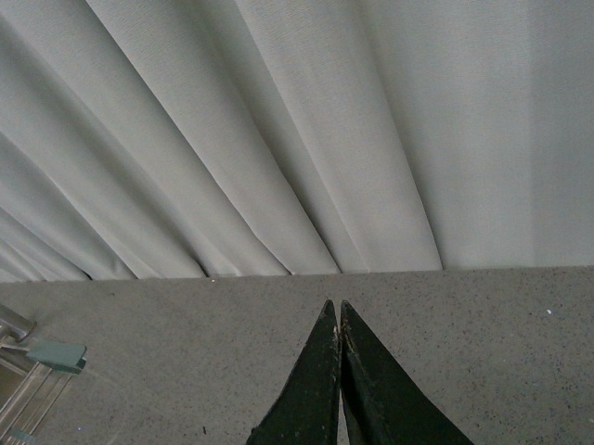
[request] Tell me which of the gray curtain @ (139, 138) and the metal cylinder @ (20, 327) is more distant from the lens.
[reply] metal cylinder
